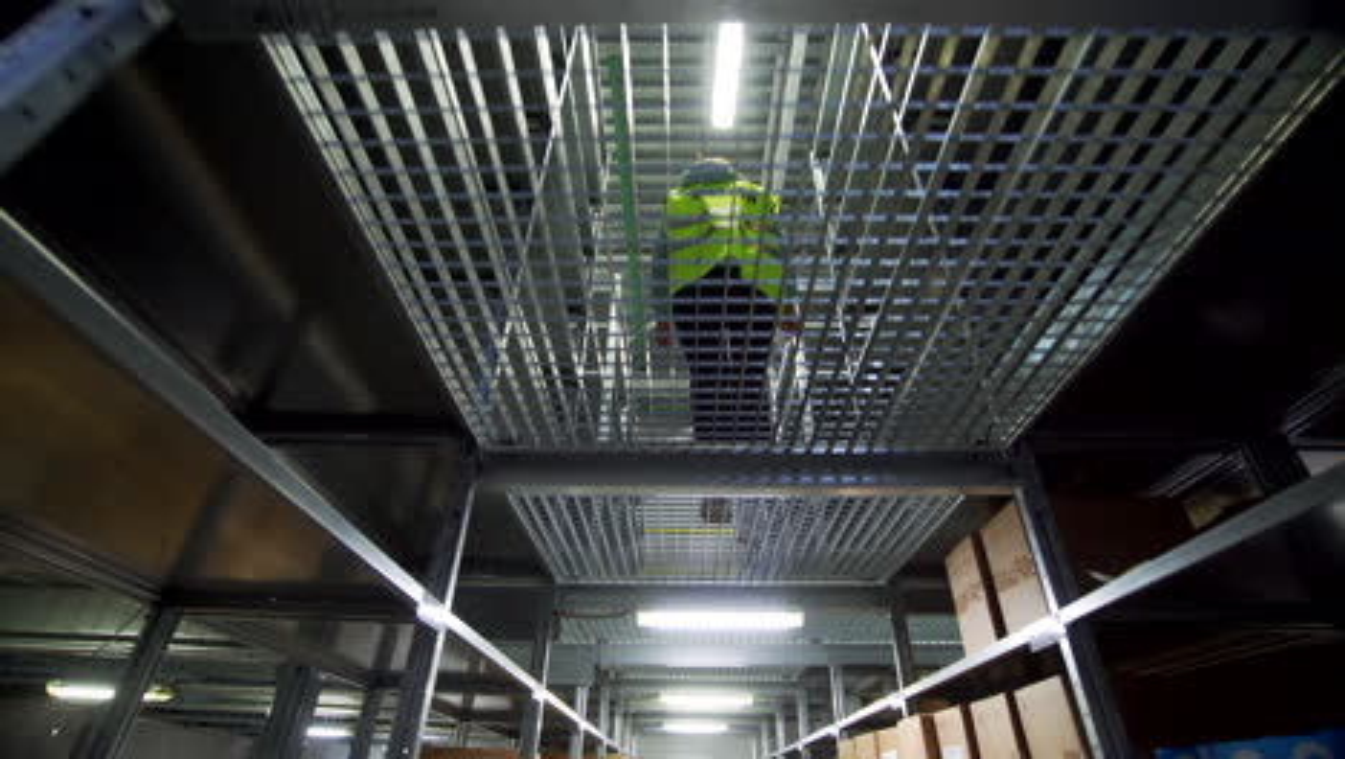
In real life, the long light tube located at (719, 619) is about 110cm long.
